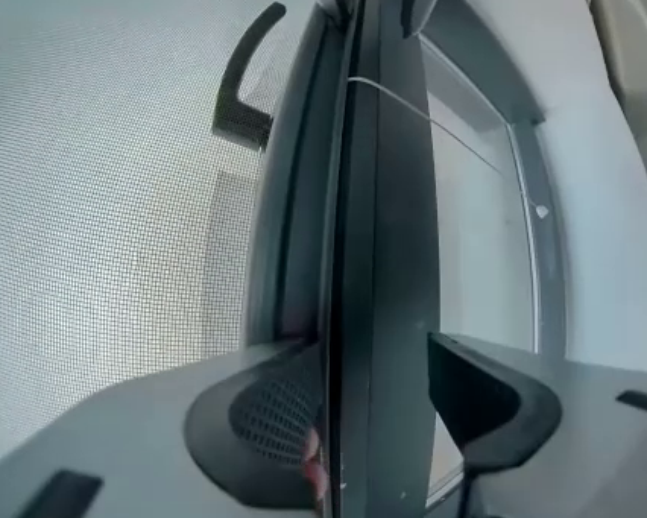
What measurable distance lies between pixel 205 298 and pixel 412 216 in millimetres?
155

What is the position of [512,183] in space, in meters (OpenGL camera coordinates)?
(0.543, 0.214, -0.499)

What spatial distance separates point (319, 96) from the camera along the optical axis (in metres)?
0.130

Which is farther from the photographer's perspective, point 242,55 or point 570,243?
point 570,243

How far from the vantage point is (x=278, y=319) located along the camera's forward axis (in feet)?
0.396

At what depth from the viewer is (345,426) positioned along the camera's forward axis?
0.124 m

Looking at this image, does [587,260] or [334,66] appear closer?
[334,66]

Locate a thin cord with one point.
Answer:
(418, 111)

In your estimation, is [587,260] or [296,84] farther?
[587,260]

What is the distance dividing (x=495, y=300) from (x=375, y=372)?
1.475 ft

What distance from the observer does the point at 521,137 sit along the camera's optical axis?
0.488 meters

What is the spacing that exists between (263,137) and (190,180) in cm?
6.5

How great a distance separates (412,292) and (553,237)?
2.079 ft

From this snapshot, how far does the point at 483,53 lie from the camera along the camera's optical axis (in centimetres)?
32.3

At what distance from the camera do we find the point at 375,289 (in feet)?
0.406

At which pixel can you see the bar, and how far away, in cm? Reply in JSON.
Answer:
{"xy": [380, 225], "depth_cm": 12.9}

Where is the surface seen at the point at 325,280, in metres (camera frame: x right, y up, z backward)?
(0.001, -0.012, -0.127)

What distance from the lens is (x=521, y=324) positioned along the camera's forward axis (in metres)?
0.442

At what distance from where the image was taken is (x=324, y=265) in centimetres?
12.8
